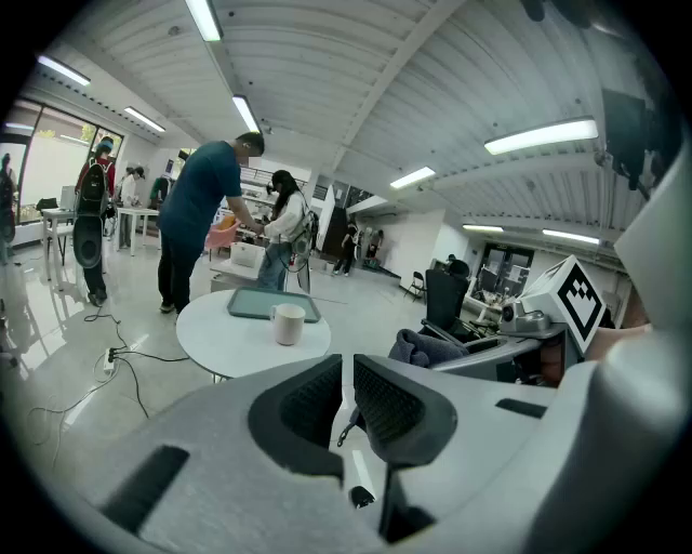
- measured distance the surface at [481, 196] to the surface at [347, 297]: 345 centimeters
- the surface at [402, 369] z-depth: 9 centimeters
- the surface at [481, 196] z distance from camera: 260 centimeters
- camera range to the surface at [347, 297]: 300 centimeters
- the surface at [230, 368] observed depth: 28 centimeters
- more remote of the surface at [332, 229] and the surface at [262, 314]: the surface at [332, 229]
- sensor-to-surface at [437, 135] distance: 171 centimeters
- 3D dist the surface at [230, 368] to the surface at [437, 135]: 304 centimeters
